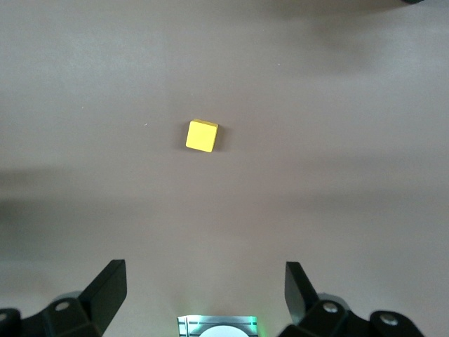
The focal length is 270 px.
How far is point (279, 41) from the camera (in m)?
0.501
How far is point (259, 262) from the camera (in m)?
0.631
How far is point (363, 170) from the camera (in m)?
0.564
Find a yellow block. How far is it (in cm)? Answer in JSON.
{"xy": [201, 135], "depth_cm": 50.8}
